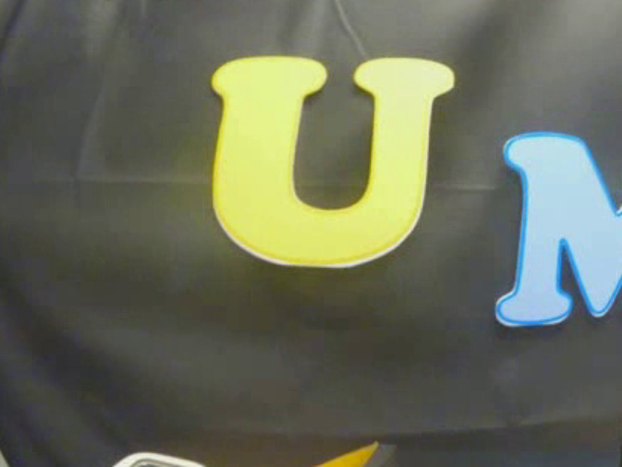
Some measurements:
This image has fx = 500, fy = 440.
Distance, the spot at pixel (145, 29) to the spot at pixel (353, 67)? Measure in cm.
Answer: 38.5 cm
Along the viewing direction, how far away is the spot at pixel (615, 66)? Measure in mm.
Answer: 615 mm
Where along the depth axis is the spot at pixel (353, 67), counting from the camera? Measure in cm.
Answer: 68.7 cm
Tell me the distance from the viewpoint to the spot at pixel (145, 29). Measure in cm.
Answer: 74.4 cm
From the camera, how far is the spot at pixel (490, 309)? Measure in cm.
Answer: 65.0 cm
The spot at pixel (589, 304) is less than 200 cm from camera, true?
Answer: Yes
